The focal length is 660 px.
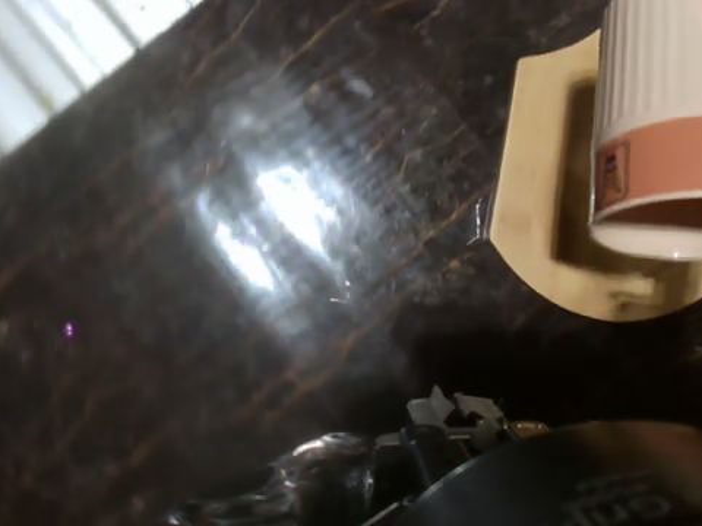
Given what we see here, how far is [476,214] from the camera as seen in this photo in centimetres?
42.8

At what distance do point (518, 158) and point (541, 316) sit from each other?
102 mm

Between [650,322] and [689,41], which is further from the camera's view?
[650,322]

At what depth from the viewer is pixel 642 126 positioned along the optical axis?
271 mm

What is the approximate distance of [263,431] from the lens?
1.400 ft

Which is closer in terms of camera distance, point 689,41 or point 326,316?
point 689,41

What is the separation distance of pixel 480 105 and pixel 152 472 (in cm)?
31.7

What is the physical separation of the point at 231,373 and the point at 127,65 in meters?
0.211

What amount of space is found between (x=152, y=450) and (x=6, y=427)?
0.096m

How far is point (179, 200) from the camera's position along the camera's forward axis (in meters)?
0.427

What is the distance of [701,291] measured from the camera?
421 mm

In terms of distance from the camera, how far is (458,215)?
0.428 metres

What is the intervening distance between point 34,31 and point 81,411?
0.250 meters

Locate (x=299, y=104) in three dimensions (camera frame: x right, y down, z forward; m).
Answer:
(-0.034, -0.103, 0.429)

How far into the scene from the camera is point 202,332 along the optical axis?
1.399ft

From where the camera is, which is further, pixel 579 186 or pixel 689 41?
pixel 579 186

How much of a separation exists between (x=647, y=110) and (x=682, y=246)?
9.3 cm

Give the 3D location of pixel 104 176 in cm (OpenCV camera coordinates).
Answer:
(-16.0, -5.6, 42.8)

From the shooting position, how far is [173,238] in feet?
1.401

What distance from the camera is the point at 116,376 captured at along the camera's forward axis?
0.426 m

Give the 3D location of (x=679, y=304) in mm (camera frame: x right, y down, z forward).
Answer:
(206, 26, 421)
